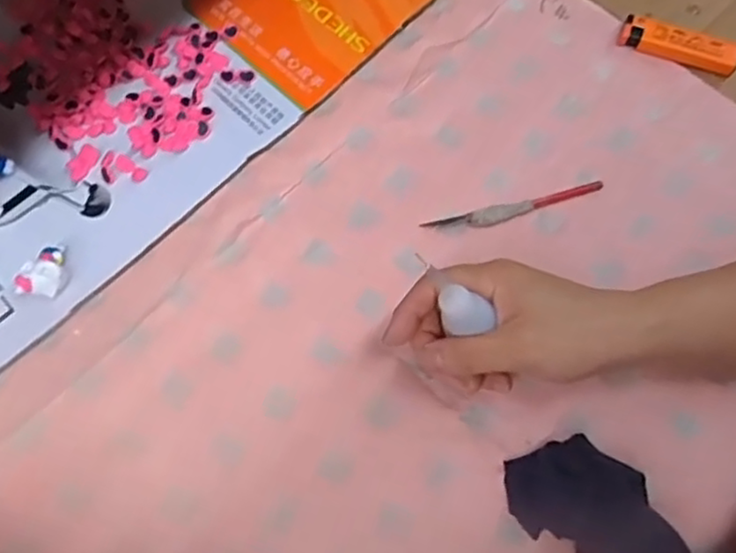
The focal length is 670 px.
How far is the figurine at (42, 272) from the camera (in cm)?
41.4
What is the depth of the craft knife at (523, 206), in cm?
44.2
